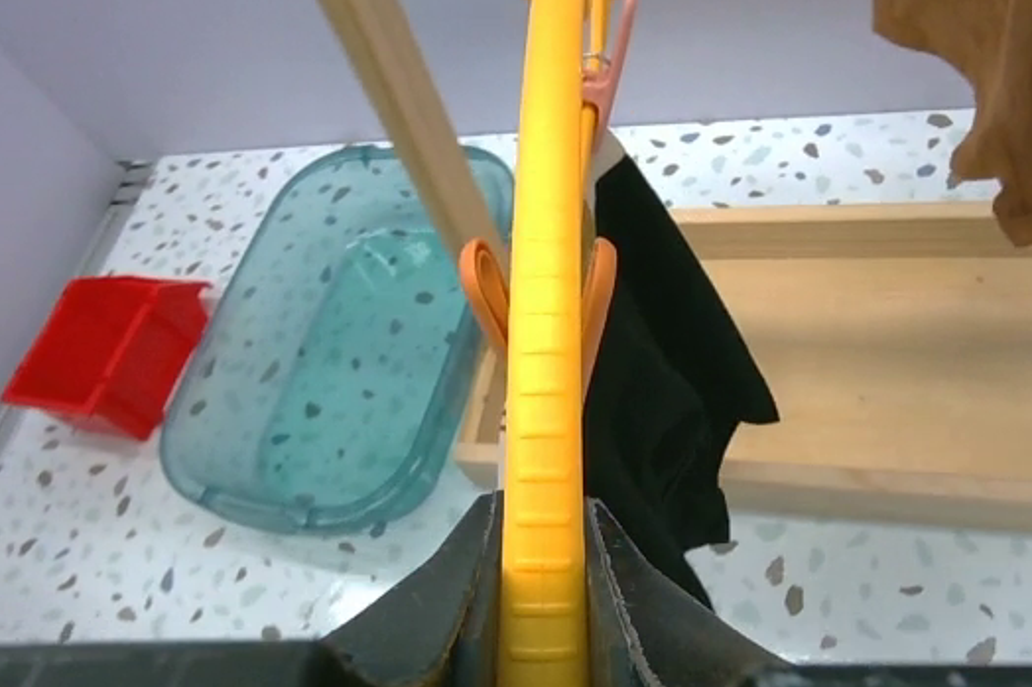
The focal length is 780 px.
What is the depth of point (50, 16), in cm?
79.8
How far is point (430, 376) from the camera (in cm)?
69.3
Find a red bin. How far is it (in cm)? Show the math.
Pixel: (87, 345)
Edges: (50, 315), (177, 377)
Size in the image = sqrt((177 - 50)**2 + (377 - 315)**2) = 141 px
Real size ~ 13.7 cm
Distance = focal length * real size / size in the image = 780 * 13.7 / 141 = 75.8 cm
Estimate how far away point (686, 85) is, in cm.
71.7
